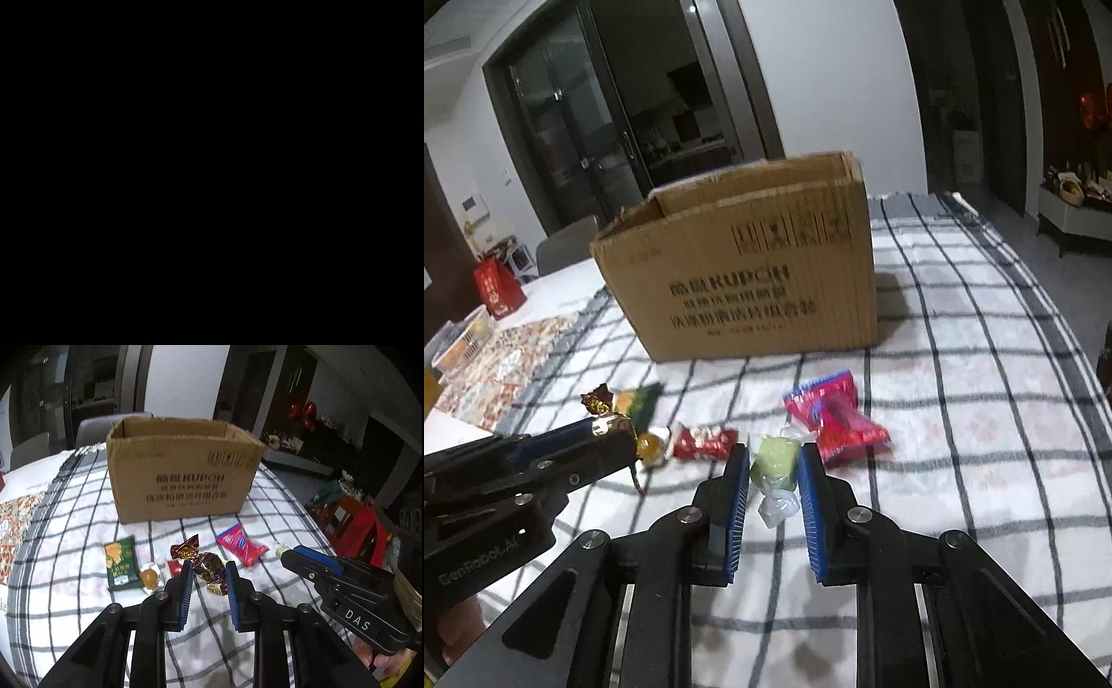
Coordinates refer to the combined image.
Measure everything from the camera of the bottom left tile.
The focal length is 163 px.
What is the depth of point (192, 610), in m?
0.19
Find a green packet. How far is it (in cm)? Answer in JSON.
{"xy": [122, 563], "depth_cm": 19.8}
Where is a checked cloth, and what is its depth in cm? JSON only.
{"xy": [79, 530], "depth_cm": 22.7}
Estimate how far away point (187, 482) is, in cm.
23.3
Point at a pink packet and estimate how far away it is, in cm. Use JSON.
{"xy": [242, 547], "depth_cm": 24.8}
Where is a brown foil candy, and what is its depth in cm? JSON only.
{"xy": [208, 569], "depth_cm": 11.3}
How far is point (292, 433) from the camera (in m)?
2.12
